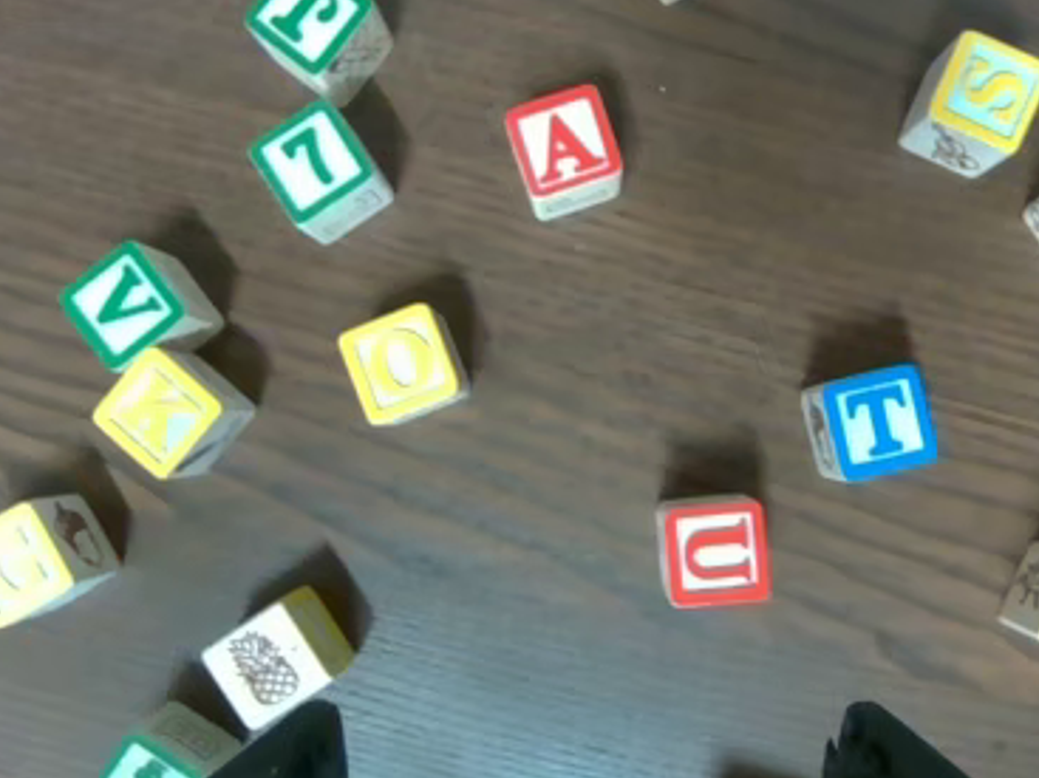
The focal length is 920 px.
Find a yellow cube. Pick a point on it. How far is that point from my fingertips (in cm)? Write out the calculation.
Where the fingertips would meet: pixel (572, 756), depth ≈ 9.5 cm
Yellow cube: pixel (409, 374), depth ≈ 28.0 cm
Ahead = object depth − fingertip depth = 28.0 − 9.5 = 18.5 cm
Right of the fingertips ≈ -5.1 cm
Down from the fingertips ≈ -5.1 cm
Distance = √(ahead² + right² + down²) = √(18.5² + (-5.1)² + (-5.1)²) = 19.9 cm
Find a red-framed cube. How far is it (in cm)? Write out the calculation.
Location: (559, 128)
Edges: (518, 168), (612, 137)
Size in pixels = √((612 − 518)² + (168 − 137)²) = 99 px
Actual size ≈ 3.0 cm
Distance = focal length × actual size ÷ size in pixels = 920 × 3.0 ÷ 99 = 27.9 cm
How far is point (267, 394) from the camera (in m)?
0.310
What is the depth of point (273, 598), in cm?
31.0
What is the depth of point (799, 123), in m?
0.308
